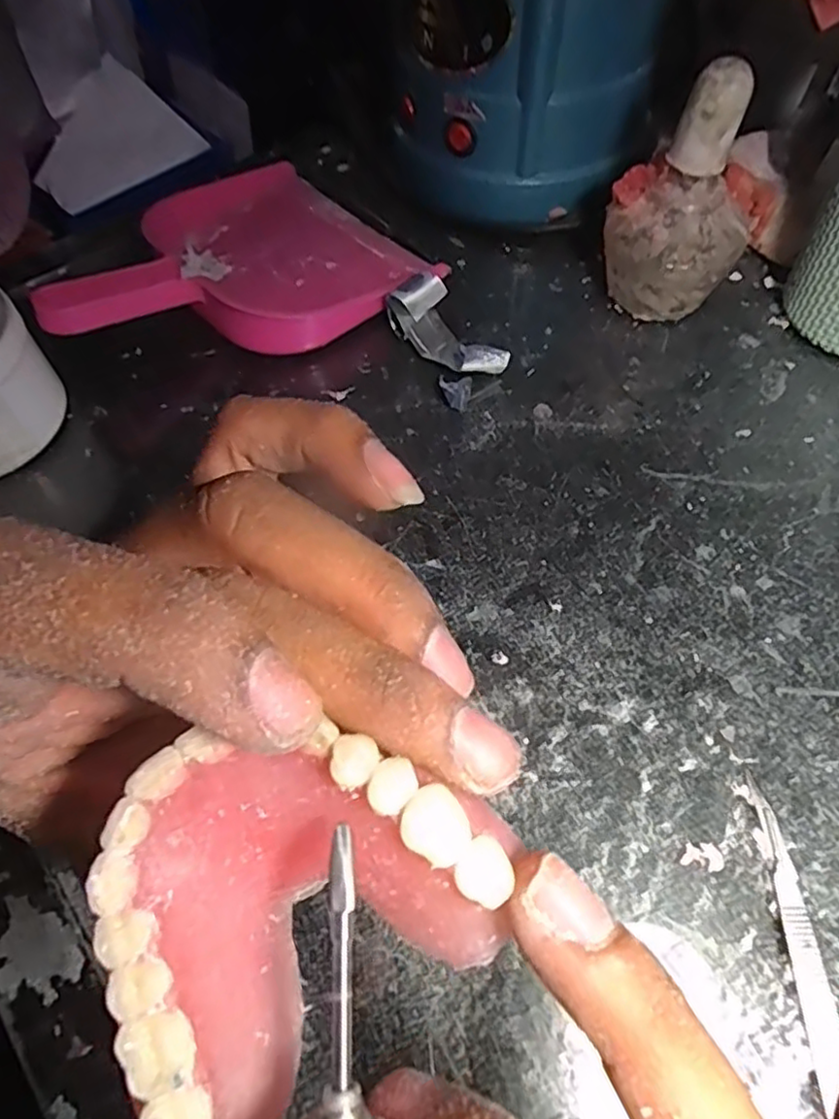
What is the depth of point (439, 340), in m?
0.352
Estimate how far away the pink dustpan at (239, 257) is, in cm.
38.5
